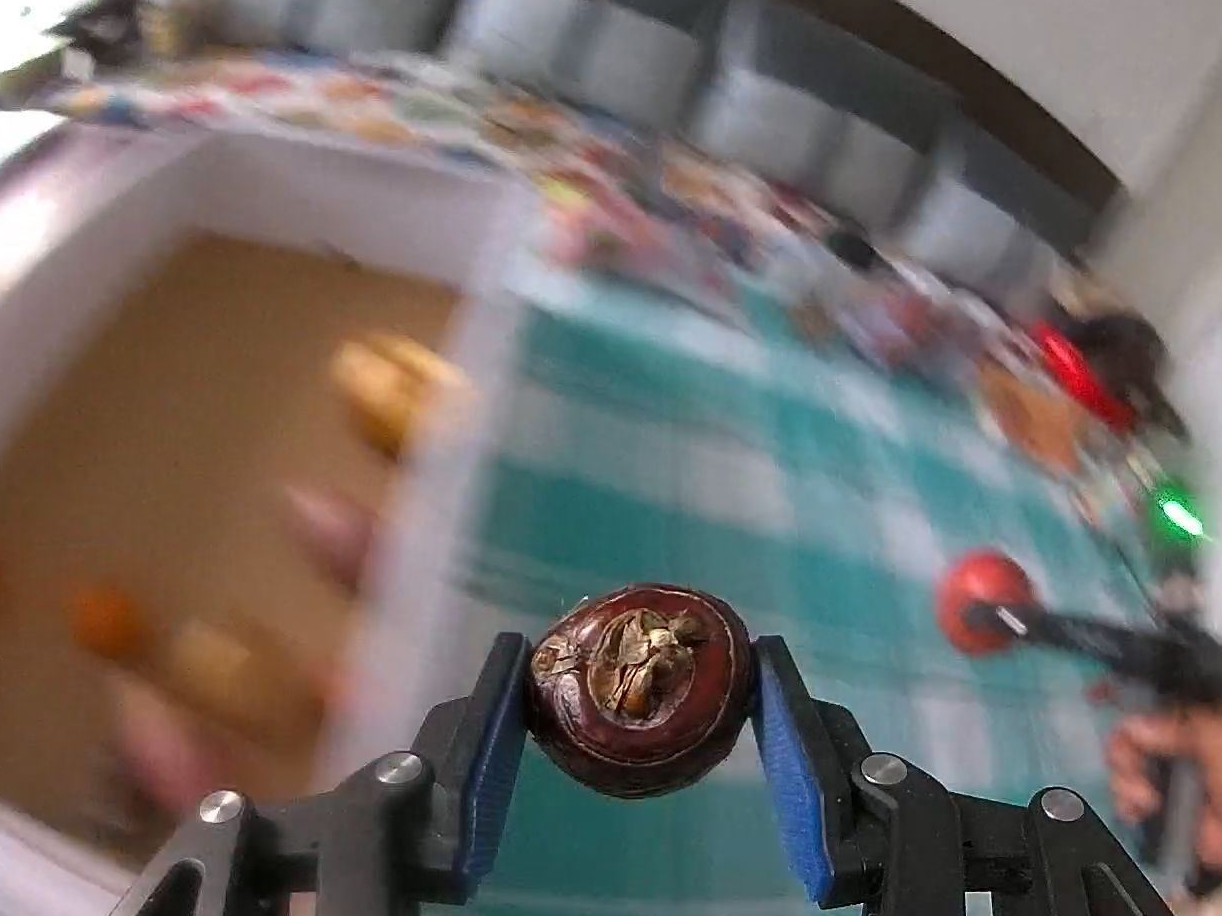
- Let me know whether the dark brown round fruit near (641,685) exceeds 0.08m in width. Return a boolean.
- False
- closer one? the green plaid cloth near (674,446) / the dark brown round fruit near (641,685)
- It looks like the dark brown round fruit is nearer.
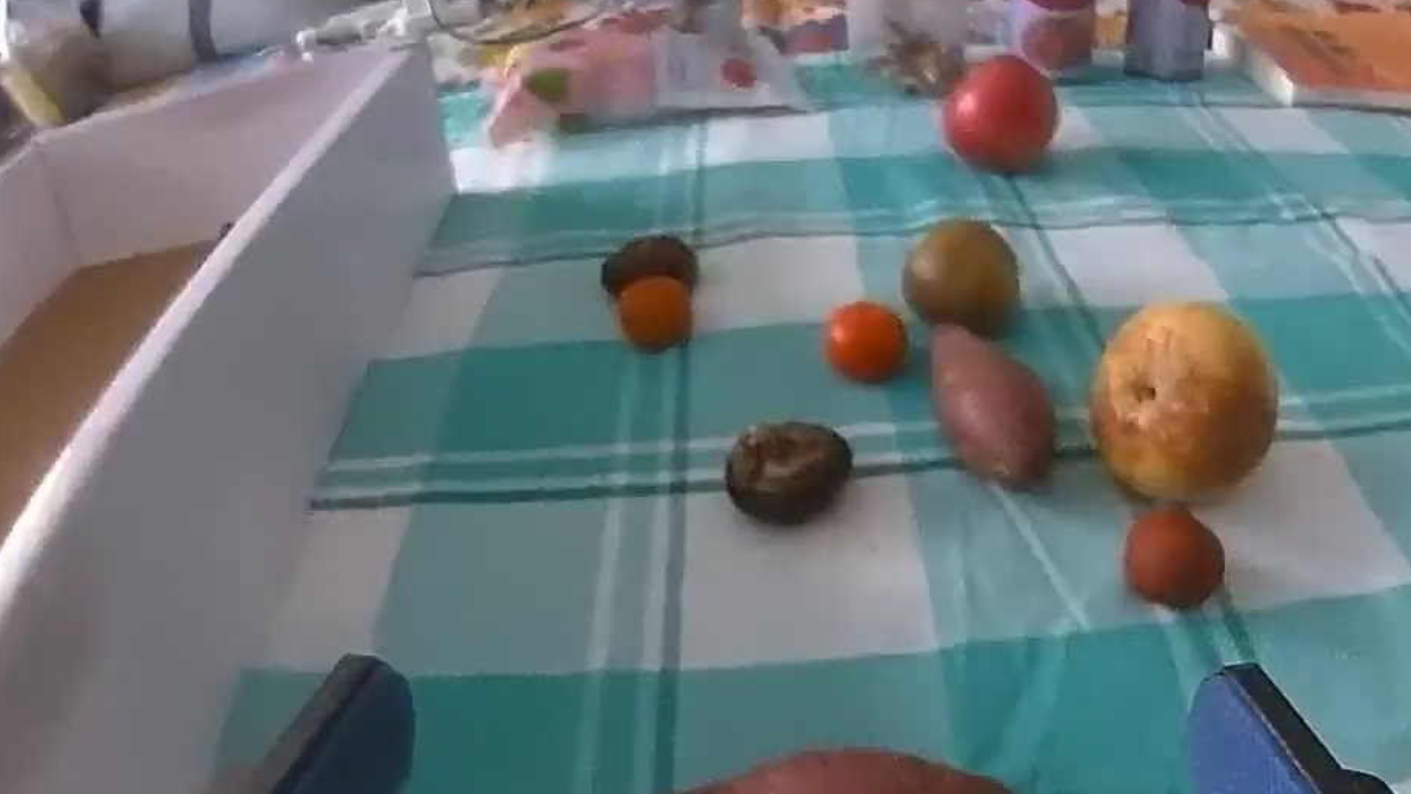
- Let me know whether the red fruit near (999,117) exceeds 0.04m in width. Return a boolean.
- True
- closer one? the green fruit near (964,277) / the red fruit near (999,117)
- It looks like the green fruit is nearer.
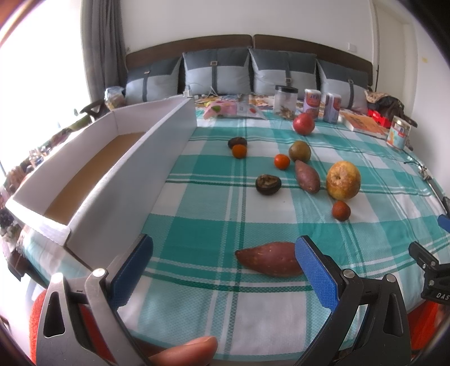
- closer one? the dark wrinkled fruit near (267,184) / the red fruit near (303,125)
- It looks like the dark wrinkled fruit is nearer.
